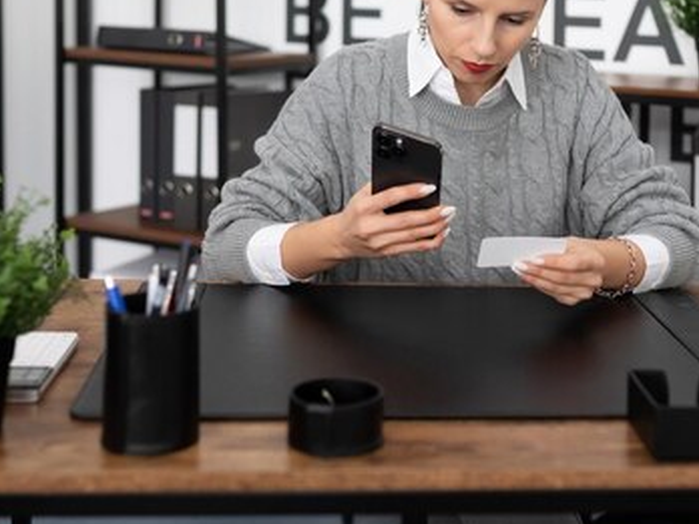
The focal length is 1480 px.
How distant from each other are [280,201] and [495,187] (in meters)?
0.34

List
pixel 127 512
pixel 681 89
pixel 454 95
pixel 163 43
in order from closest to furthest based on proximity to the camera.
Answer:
pixel 127 512, pixel 454 95, pixel 681 89, pixel 163 43

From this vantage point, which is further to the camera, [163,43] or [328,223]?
[163,43]

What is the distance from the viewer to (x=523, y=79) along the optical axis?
7.24ft

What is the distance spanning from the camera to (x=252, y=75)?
3.72 m

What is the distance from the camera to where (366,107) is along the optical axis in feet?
7.18

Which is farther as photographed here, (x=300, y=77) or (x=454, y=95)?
(x=300, y=77)

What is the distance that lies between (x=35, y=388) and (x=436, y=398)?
396 mm

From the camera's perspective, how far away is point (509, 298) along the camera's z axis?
6.08 ft

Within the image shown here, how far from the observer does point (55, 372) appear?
156 centimetres

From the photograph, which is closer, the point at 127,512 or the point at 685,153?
the point at 127,512

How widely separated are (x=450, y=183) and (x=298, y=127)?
24cm

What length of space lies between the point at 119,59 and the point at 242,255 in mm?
1693

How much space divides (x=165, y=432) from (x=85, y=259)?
2747 millimetres

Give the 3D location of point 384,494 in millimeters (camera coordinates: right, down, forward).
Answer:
(30, 199, 1271)

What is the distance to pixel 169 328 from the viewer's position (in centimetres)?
130

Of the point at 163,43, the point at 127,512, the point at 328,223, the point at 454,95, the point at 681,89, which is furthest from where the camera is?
the point at 163,43

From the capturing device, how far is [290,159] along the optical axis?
2121 mm

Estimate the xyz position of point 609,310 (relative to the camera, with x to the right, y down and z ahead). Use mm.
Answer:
(320, 59, 1816)

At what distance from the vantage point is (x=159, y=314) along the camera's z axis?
1.32 meters

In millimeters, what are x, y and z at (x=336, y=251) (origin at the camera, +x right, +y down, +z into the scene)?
(-16, -13, 1852)

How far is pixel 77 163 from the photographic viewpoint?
4.00 m

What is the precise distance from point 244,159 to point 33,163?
2.72 ft
